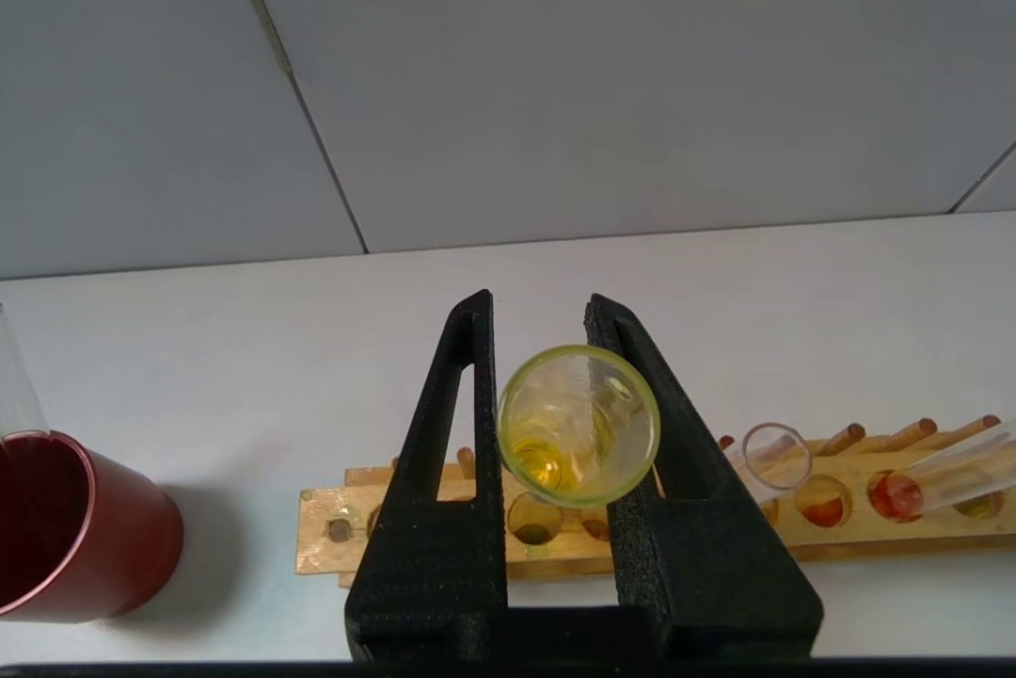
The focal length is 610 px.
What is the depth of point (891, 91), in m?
0.321
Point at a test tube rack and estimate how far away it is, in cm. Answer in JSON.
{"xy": [856, 455], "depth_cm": 25.8}
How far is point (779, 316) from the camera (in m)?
0.392
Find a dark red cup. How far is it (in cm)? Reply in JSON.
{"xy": [49, 533], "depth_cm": 32.7}
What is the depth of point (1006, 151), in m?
0.367
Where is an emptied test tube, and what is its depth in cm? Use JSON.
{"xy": [960, 469], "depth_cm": 23.6}
